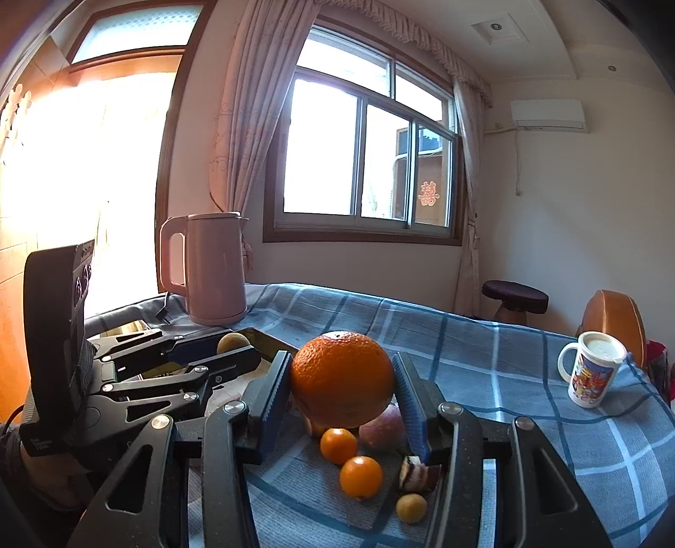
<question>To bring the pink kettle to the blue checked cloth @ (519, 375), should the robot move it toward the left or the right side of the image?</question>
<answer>right</answer>
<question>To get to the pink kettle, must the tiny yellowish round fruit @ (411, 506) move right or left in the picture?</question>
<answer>left</answer>
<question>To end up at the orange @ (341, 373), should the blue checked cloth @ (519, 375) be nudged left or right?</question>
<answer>left</answer>
